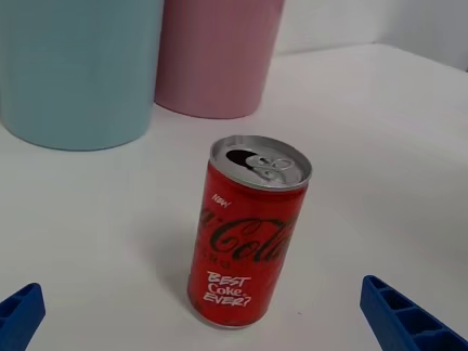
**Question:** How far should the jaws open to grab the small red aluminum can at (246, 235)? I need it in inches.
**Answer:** About 1.9 inches, judging by the image.

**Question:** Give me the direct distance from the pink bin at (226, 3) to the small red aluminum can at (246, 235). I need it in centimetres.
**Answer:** That's roughly 28.4 centimetres.

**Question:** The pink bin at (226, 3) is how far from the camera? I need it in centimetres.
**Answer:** I'd estimate 41.6 centimetres.

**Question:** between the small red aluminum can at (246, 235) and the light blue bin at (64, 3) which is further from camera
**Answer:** the light blue bin

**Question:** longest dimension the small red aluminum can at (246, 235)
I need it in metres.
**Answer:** I make the small red aluminum can at (246, 235) about 0.111 metres.

